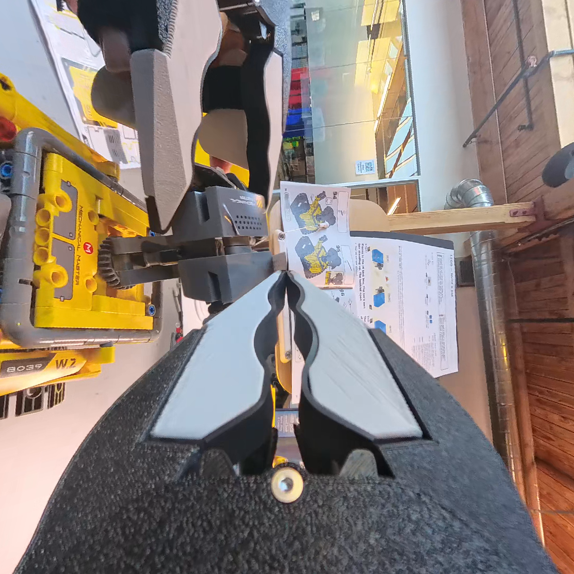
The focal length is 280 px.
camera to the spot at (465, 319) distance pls 3759mm
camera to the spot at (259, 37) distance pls 157mm
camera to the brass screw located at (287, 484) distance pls 50mm
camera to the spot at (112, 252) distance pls 139mm
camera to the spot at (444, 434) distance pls 62mm
